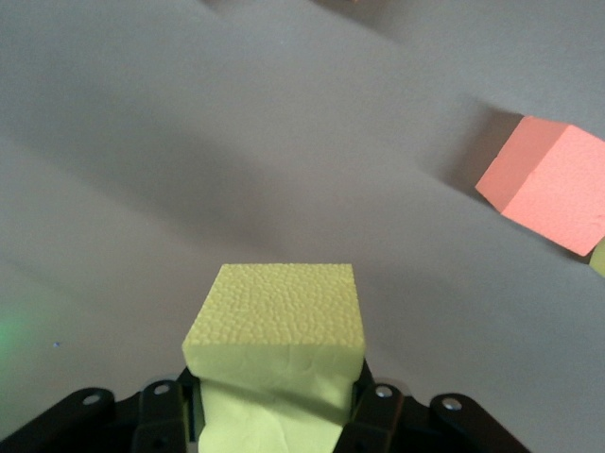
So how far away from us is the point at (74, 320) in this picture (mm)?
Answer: The point at (74, 320) sits about 377 millimeters away.
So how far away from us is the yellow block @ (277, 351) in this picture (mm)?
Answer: The yellow block @ (277, 351) sits about 117 millimeters away.
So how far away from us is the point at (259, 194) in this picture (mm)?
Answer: The point at (259, 194) sits about 300 millimeters away.
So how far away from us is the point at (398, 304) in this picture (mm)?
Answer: The point at (398, 304) sits about 320 millimeters away.
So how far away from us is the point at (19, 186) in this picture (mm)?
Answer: The point at (19, 186) sits about 327 millimeters away.
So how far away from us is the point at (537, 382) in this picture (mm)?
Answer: The point at (537, 382) sits about 331 millimeters away.
